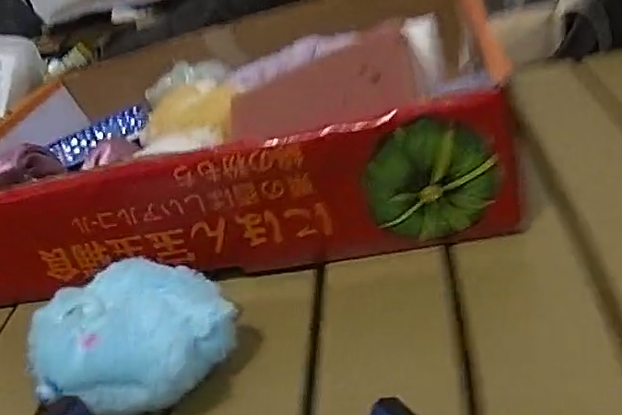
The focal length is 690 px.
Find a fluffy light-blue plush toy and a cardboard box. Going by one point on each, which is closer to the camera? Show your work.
Fluffy light-blue plush toy: pixel (126, 342), depth: about 25.0 cm
Cardboard box: pixel (290, 201), depth: about 29.3 cm
Comparison: 25.0 < 29.3
Answer: fluffy light-blue plush toy
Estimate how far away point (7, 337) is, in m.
0.346
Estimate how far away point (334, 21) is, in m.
0.461
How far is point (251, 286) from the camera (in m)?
0.318
